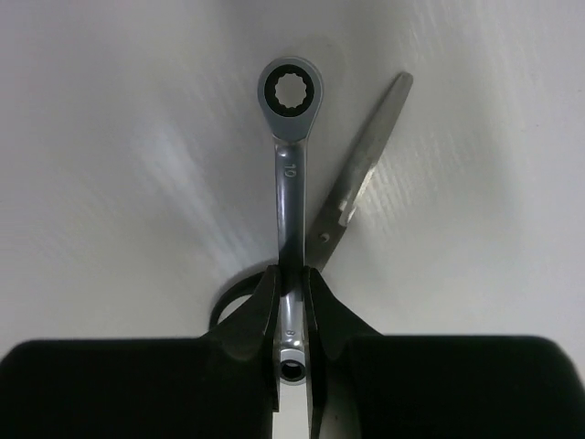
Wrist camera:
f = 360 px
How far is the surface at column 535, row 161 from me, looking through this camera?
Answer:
0.142 m
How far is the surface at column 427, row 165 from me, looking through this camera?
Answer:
0.144 m
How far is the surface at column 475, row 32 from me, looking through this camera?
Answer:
0.122 m
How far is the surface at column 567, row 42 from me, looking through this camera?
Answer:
0.123 m
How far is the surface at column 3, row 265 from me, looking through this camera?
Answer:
0.169 m
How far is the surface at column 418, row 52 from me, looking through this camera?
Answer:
0.125 m
